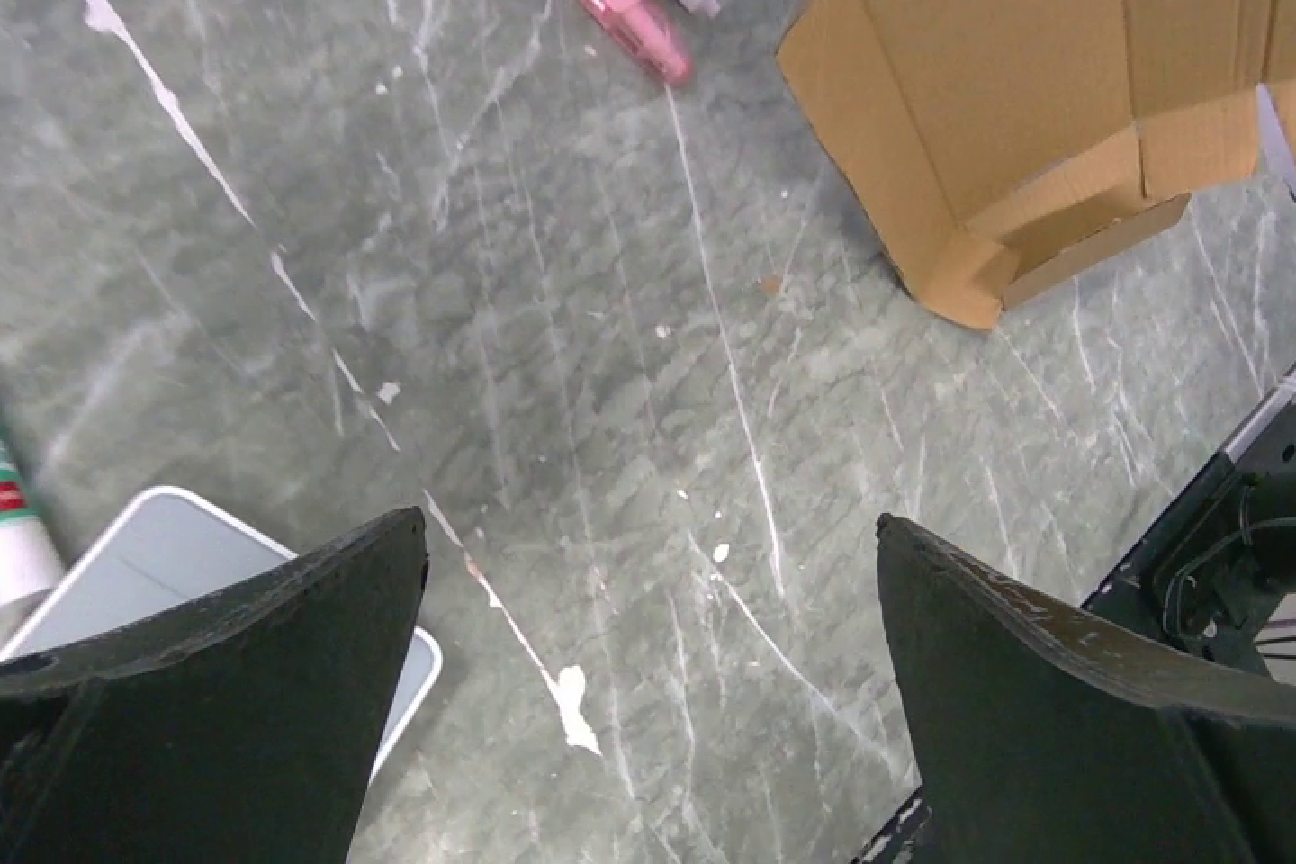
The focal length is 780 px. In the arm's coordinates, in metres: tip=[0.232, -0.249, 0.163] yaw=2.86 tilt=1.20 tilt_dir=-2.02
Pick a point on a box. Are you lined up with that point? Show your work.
Box: pixel (1023, 121)
Going straight down, the gripper lands at: (498, 586)
Error right in the image ≈ 0.192 m
Error up in the image ≈ 0.198 m
Image right, in the arm's axes = (cos(yaw), sin(yaw)) = (cos(2.86), sin(2.86)) = (-0.961, 0.278)
Image up, in the arm's axes = (-sin(yaw), cos(yaw)) = (-0.278, -0.961)
Move = error right * image right + error up * image up = 0.192 * (-0.961, 0.278) + 0.198 * (-0.278, -0.961) = (-0.240, -0.137) m
Target = tip + move = (0.232, -0.249) + (-0.240, -0.137) = (-0.008, -0.386) m
Length of the move = sqrt((-0.240)^2 + (-0.137)^2) = 0.276 m
Lined up (within 0.02 m)? 0.276 >= 0.02, so no
